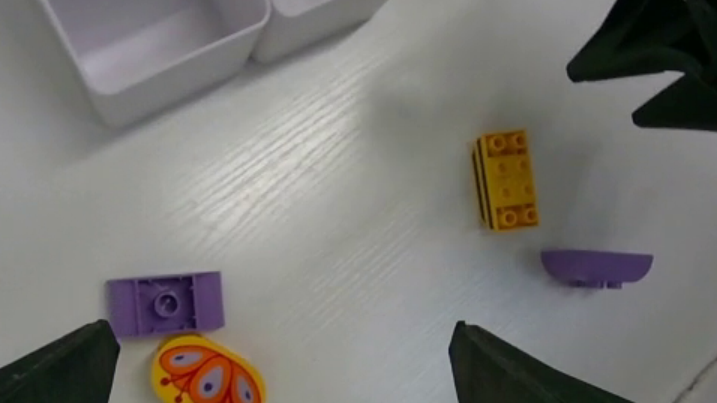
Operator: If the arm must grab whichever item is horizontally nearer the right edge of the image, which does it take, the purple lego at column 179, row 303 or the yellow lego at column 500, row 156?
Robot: the yellow lego
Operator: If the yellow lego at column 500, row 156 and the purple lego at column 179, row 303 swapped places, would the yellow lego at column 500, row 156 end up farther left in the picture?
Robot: yes
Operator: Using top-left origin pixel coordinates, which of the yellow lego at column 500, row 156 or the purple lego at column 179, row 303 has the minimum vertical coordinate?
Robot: the yellow lego
